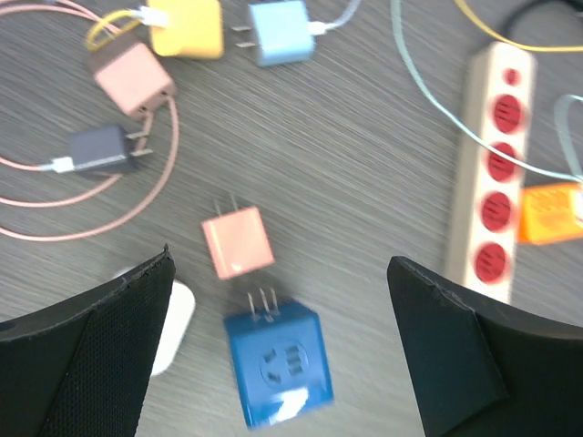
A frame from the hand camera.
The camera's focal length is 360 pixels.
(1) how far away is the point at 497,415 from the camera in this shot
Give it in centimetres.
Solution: That's 8 centimetres.
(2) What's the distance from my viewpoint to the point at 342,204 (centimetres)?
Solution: Roughly 30 centimetres from the viewpoint.
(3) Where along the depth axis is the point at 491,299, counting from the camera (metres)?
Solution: Roughly 0.10 metres.
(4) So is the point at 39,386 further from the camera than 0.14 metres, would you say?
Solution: no
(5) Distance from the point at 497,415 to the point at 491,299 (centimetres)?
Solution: Roughly 3 centimetres.
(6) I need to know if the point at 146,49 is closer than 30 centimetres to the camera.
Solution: yes
